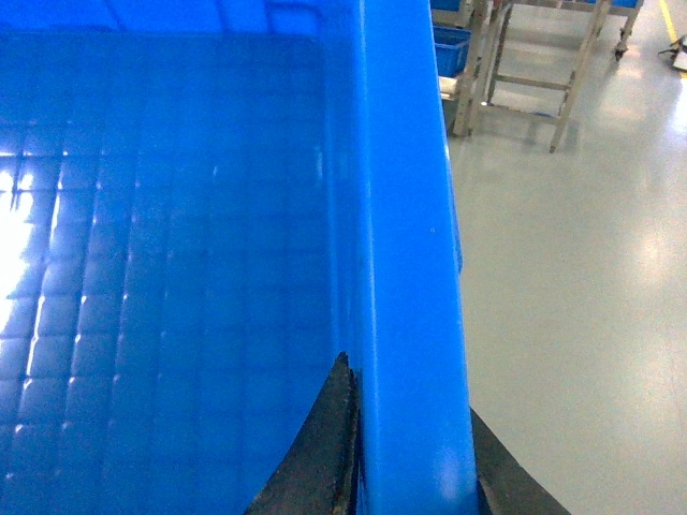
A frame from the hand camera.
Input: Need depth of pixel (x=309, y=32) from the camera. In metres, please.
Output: 0.288 m
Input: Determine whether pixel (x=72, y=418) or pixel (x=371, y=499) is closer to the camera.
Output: Pixel (x=371, y=499)
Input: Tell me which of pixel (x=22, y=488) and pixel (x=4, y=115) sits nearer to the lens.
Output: Pixel (x=22, y=488)
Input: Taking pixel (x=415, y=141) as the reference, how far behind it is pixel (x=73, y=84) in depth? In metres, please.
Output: 0.177 m
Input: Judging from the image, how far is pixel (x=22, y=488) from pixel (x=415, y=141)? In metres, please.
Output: 0.241 m
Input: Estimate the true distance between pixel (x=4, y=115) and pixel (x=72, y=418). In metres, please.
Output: 0.186 m
